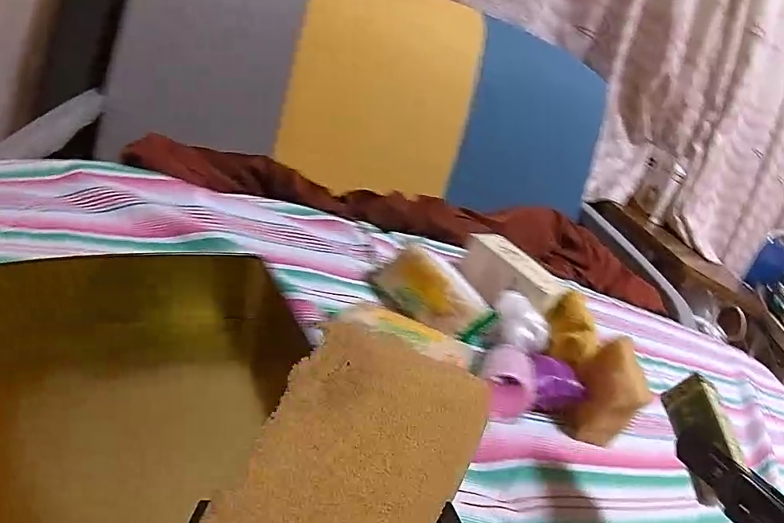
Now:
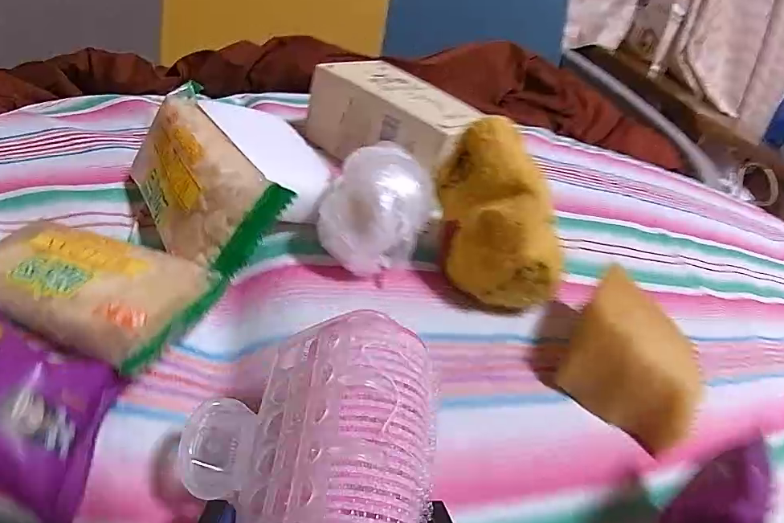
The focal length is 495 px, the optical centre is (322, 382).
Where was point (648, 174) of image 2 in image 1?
[641, 317]
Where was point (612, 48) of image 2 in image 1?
[621, 203]
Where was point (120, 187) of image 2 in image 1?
[366, 285]
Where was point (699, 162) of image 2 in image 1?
[679, 306]
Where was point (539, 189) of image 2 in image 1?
[594, 328]
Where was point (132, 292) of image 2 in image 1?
[434, 346]
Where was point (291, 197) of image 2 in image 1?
[496, 317]
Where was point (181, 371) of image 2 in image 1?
hidden
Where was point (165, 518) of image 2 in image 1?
hidden
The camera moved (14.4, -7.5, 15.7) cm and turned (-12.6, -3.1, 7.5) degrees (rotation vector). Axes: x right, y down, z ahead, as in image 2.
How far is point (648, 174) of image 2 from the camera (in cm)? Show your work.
Match in image 1: (641, 317)
Lens distortion: too large to triangulate
Estimated depth ≈ 36.4 cm
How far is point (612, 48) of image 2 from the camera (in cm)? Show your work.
Match in image 1: (621, 203)
Lens distortion: too large to triangulate
Estimated depth ≈ 83.0 cm
